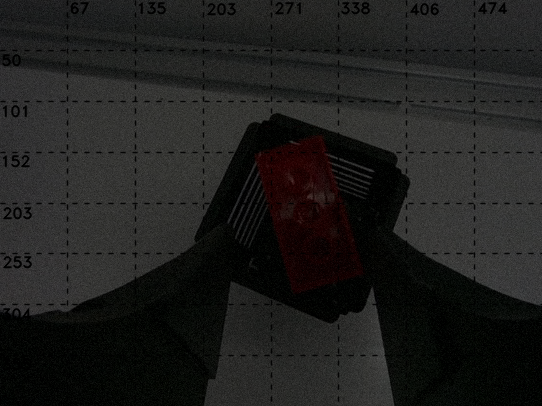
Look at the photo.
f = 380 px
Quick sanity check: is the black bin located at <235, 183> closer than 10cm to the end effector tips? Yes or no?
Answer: yes
